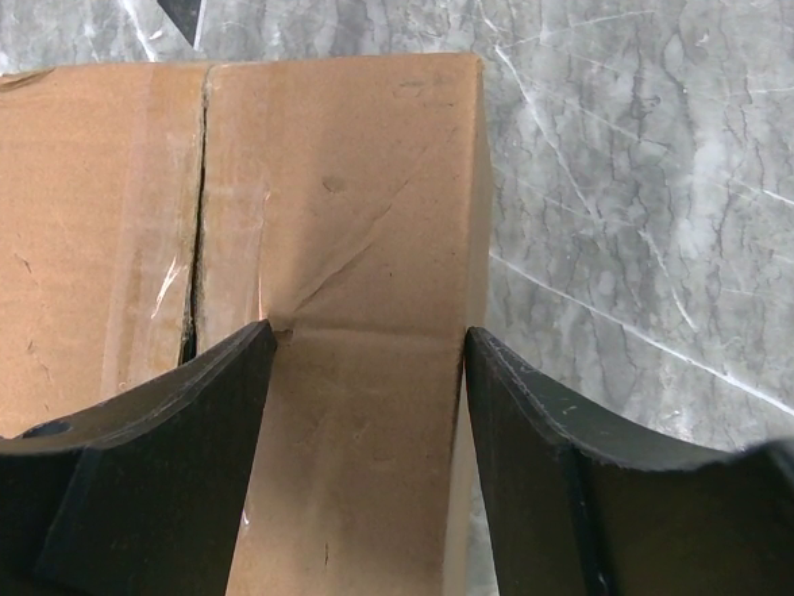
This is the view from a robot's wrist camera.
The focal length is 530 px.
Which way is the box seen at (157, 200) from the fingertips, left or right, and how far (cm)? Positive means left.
+6.3
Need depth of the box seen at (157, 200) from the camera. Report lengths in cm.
15.7
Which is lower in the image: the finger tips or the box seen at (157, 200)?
the finger tips
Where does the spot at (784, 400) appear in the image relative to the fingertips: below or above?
below
